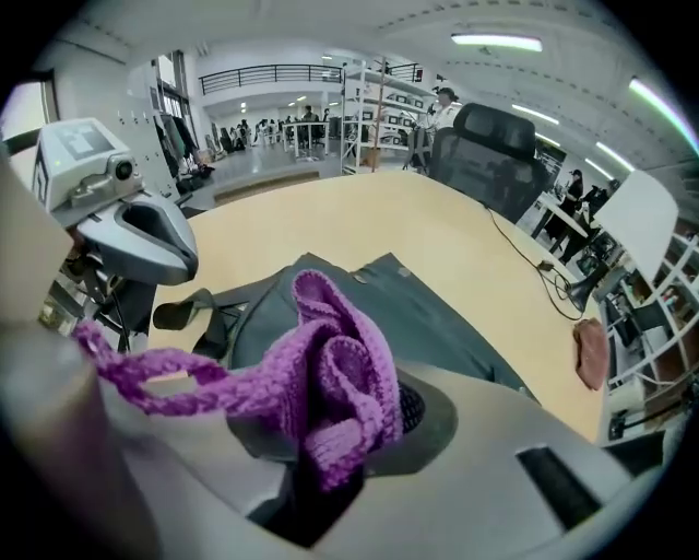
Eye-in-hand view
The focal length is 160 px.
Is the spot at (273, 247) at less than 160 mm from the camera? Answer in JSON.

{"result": false}

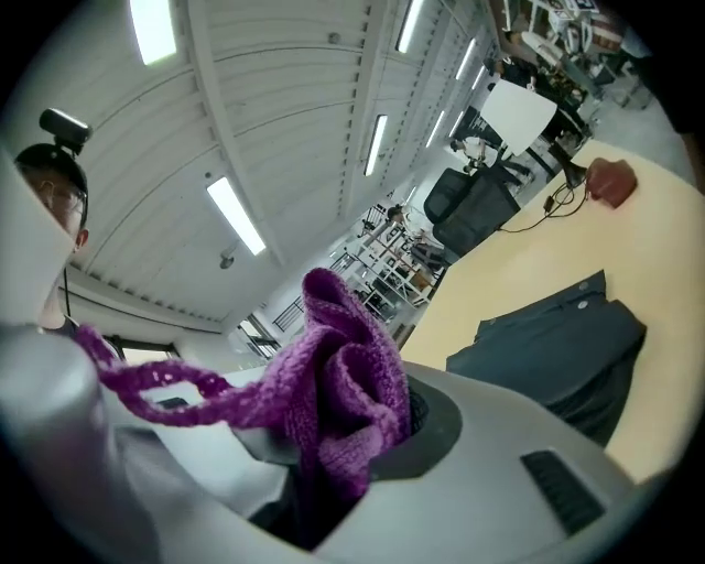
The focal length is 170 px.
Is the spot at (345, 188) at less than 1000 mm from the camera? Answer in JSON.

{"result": false}

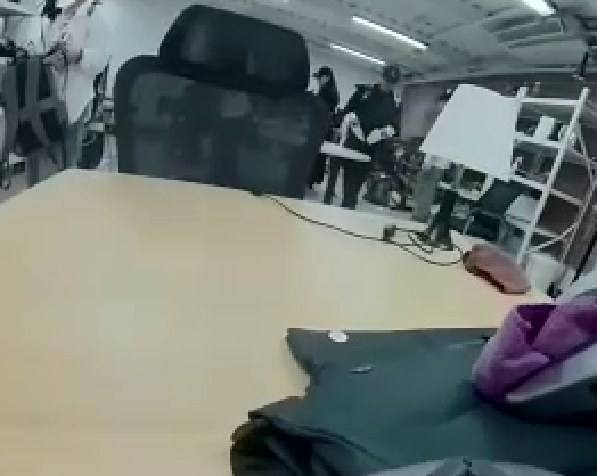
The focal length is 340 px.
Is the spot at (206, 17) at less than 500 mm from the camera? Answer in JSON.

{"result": false}

